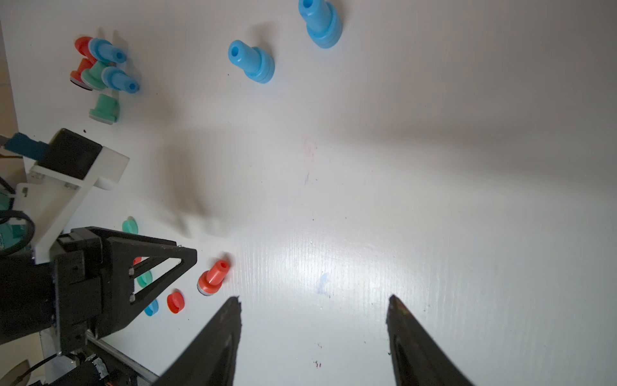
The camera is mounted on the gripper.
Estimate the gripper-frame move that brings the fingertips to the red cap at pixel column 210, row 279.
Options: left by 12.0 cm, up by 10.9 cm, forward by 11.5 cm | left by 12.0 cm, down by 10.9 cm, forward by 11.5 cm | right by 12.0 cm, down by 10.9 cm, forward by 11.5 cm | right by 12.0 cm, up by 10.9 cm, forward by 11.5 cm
left by 12.0 cm, down by 10.9 cm, forward by 11.5 cm
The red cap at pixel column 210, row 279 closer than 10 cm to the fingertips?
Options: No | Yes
No
